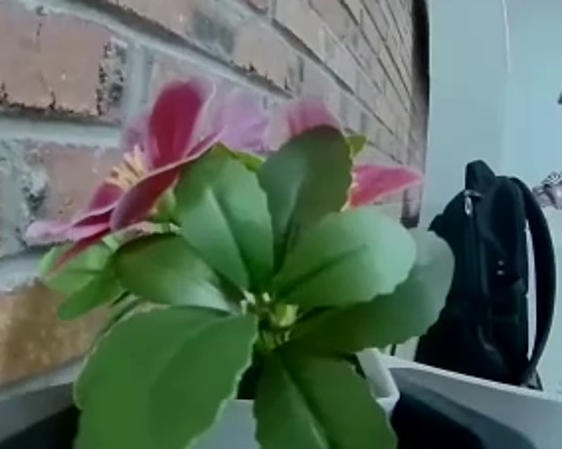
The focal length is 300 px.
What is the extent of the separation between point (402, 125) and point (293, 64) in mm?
685

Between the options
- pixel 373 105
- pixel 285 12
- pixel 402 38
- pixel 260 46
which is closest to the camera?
pixel 260 46

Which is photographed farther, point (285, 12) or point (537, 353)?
point (537, 353)

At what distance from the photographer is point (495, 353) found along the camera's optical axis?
19.58 inches

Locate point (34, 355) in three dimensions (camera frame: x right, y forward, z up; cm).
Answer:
(-11.5, 10.9, -6.1)

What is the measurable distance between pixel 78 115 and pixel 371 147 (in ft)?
1.70

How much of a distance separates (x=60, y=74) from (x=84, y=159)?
41mm

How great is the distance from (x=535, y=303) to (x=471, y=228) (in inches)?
9.11

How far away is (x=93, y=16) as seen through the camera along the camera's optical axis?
11.2 centimetres

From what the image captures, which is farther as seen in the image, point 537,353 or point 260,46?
point 537,353

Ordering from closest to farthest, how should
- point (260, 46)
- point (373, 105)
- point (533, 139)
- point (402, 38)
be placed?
point (260, 46), point (373, 105), point (402, 38), point (533, 139)

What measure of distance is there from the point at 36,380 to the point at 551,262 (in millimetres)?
790

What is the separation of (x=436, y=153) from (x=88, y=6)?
1.02 metres

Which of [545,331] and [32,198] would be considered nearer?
[32,198]

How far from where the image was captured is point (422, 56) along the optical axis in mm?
1049

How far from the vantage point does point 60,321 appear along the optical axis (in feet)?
0.40

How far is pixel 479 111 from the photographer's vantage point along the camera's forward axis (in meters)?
0.82

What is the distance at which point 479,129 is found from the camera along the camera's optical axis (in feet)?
2.73

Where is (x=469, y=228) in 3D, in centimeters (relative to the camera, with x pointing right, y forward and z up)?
(39.1, 56.1, -0.8)

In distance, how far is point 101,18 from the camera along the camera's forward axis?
11.6 cm

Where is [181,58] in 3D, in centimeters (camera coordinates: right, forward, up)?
(-6.0, 16.3, 10.1)

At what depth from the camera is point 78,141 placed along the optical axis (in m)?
0.12

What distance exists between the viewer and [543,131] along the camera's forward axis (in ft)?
5.00
